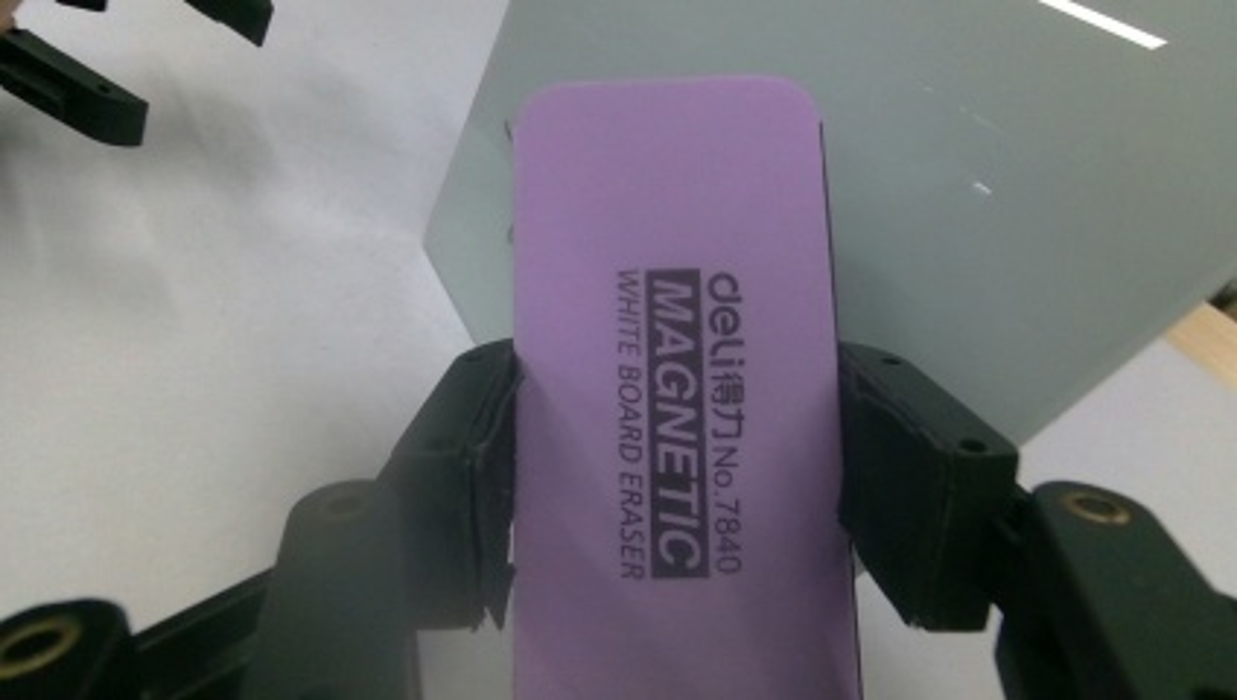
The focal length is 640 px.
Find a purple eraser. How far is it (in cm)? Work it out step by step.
Pixel: (684, 590)
Edge pixels: (523, 389), (835, 389)
Size in pixels = 835 − 523 = 312 px
Actual size ≈ 4.1 cm
Distance = focal length × actual size ÷ size in pixels = 640 × 4.1 ÷ 312 = 8.4 cm
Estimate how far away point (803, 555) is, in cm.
7.9
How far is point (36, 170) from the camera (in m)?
0.283
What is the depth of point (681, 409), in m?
0.082
